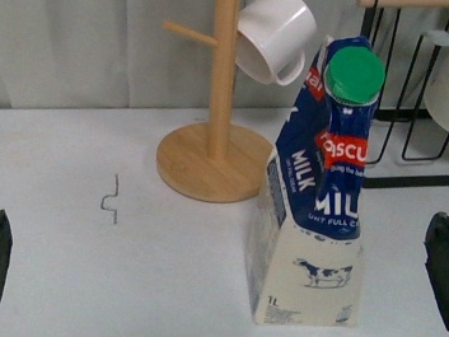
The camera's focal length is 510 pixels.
The green cap @ [356, 75] is approximately 3.0 cm in width.
The photo places the wooden mug tree @ [211, 162] at a depth of 51.2 cm.
The green cap @ [356, 75] appears at a camera distance of 26.9 cm.
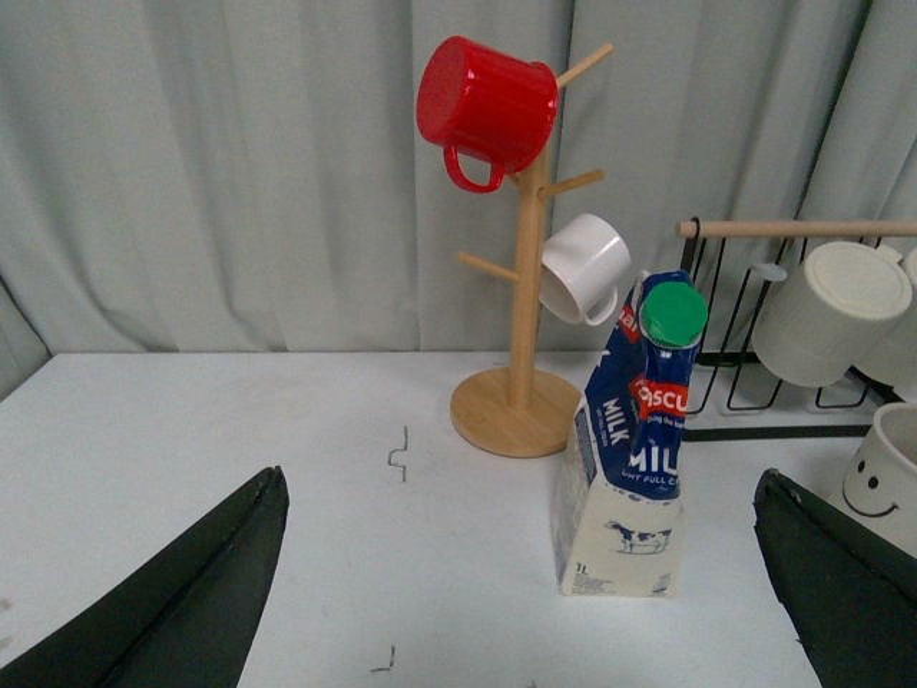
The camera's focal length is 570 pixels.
The small white mug @ [846, 297] is approximately 7.9 cm in width.
The photo places the cup @ [588, 257] at a depth of 45.0 cm.
The small white mug @ [846, 297] appears at a camera distance of 40.4 cm.
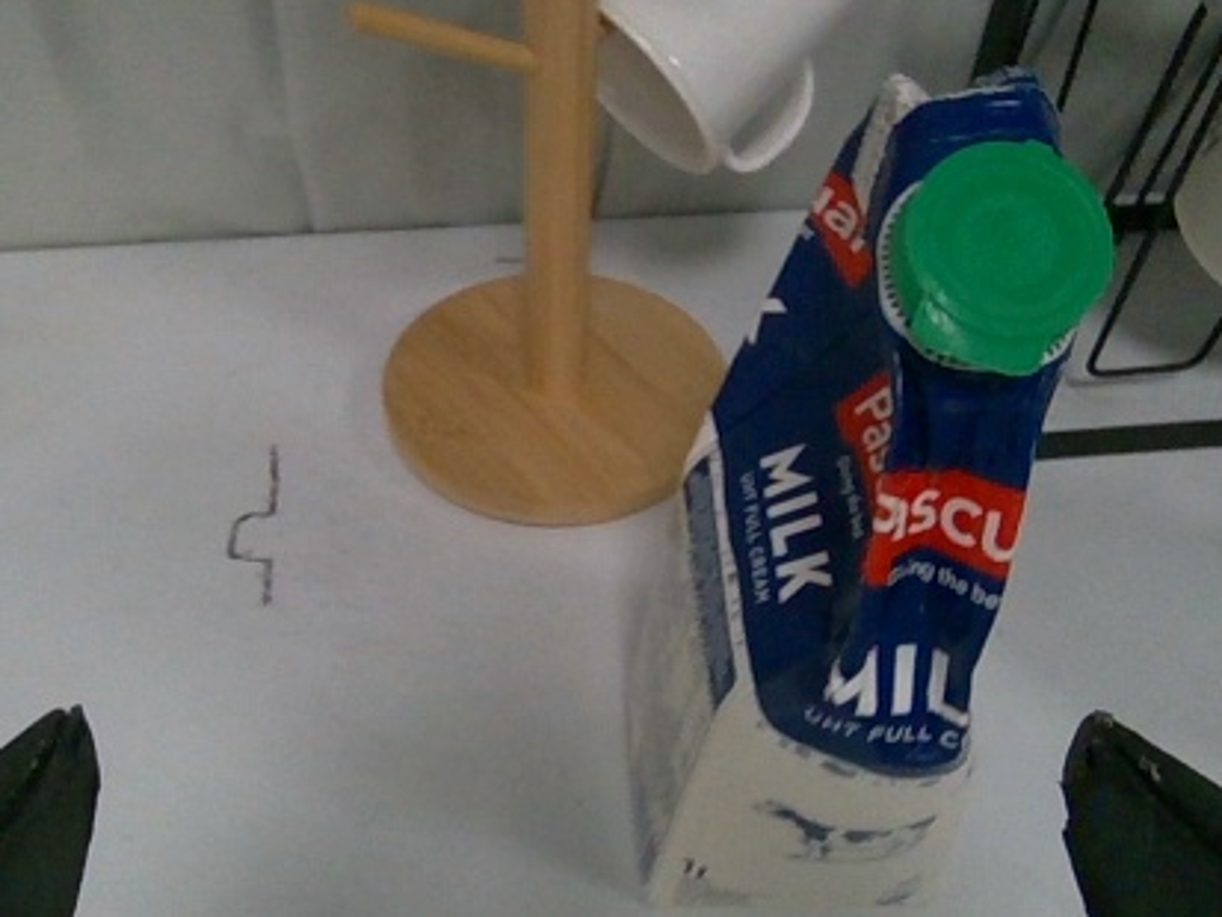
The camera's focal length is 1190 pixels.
The photo places the wooden mug tree @ [551, 388] at a depth of 41.5 cm.
The green cap @ [998, 246] appears at a camera distance of 16.3 cm.
